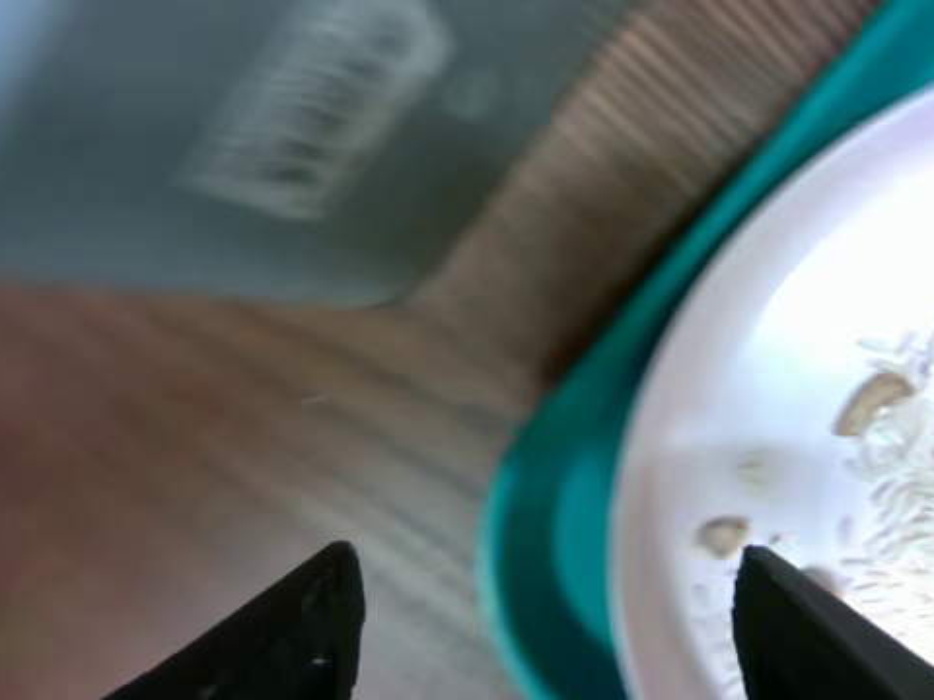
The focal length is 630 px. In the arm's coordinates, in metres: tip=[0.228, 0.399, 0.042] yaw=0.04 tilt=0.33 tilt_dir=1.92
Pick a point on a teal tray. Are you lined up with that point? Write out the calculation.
Teal tray: pixel (925, 37)
Where the gripper would land: (566, 483)
Gap right in the picture ≈ 0.069 m
Gap up in the picture ≈ 0.090 m
Picture right, in the arm's axes = (cos(yaw), sin(yaw)) = (cos(0.04), sin(0.04)) = (0.999, 0.040)
Picture up, in the arm's axes = (-sin(yaw), cos(yaw)) = (-0.040, 0.999)
Move = gap right × picture right + gap up × picture up = 0.069 × (0.999, 0.040) + 0.090 × (-0.040, 0.999) = (0.065, 0.093) m
Goal = tip + move = (0.228, 0.399) + (0.065, 0.093) = (0.293, 0.492) m
Distance to move = √(0.065² + 0.093²) = 0.113 m
Lined up (within 0.02 m)? 0.113 ≥ 0.02, so no
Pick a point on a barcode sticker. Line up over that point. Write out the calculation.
Barcode sticker: pixel (359, 51)
Where the gripper would land: (566, 483)
Gap right in the picture ≈ -0.020 m
Gap up in the picture ≈ 0.071 m
Picture right, in the arm's axes = (cos(yaw), sin(yaw)) = (cos(0.04), sin(0.04)) = (0.999, 0.040)
Picture up, in the arm's axes = (-sin(yaw), cos(yaw)) = (-0.040, 0.999)
Move = gap right × picture right + gap up × picture up = -0.020 × (0.999, 0.040) + 0.071 × (-0.040, 0.999) = (-0.023, 0.070) m
Goal = tip + move = (0.228, 0.399) + (-0.023, 0.070) = (0.205, 0.469) m
Distance to move = √((-0.023)² + 0.070²) = 0.074 m
Already lined up (within 0.02 m)? 0.074 ≥ 0.02, so no
